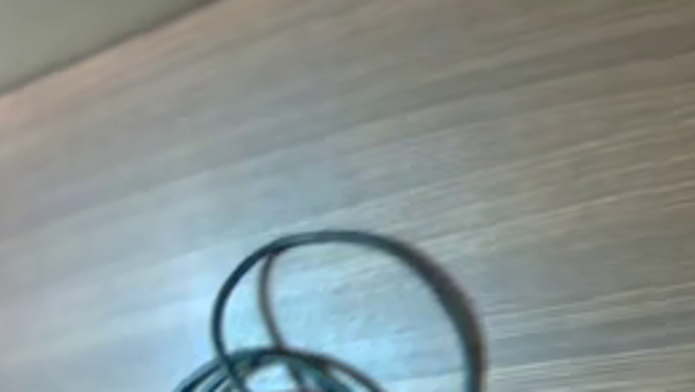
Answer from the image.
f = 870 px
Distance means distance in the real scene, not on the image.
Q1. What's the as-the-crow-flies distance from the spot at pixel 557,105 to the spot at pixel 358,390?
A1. Looks like 0.172 m.

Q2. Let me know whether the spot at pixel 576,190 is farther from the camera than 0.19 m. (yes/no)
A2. Yes.

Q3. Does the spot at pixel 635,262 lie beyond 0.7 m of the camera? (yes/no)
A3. No.

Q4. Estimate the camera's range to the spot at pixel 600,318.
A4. Approximately 0.372 m.

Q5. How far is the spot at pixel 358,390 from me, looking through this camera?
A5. I'd estimate 0.435 m.

